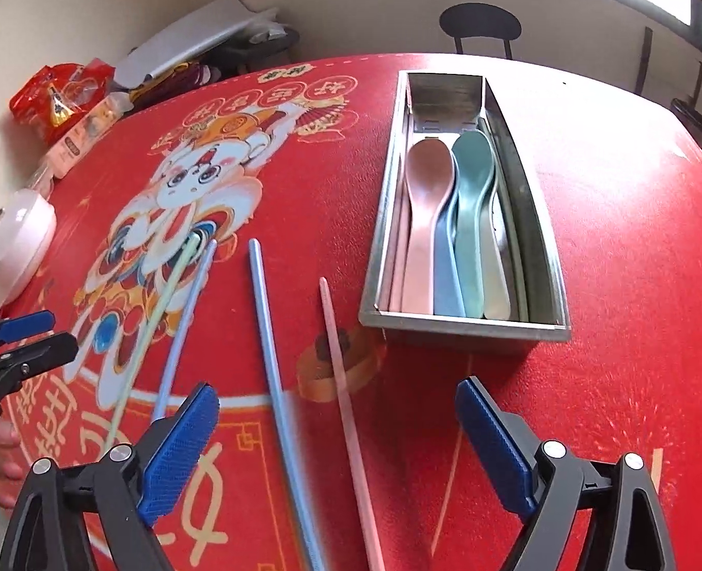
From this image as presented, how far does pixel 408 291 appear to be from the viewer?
0.546 feet

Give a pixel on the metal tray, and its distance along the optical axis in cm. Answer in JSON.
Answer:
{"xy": [464, 326], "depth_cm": 12.8}

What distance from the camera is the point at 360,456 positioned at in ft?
0.46

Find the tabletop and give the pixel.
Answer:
[624, 247]

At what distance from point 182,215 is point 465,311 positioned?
10.43 inches

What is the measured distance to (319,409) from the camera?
0.16m

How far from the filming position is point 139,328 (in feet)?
0.70

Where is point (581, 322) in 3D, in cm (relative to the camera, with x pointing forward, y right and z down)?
(15.5, 14.1, 2.0)

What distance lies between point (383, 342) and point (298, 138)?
0.24 meters

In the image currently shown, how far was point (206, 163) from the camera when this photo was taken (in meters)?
0.32

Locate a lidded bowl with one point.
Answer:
(15, 247)

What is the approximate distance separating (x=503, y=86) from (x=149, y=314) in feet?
1.53

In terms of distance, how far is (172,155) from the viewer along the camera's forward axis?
363mm

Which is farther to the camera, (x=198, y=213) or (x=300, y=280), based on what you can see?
(x=198, y=213)

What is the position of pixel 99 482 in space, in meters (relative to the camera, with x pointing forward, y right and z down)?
(0.047, -0.059, 0.046)

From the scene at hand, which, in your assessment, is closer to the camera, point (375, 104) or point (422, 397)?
point (422, 397)

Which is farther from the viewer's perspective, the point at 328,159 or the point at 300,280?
the point at 328,159

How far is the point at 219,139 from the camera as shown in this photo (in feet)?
1.14

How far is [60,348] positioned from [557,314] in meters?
0.26

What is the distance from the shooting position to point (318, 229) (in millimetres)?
228
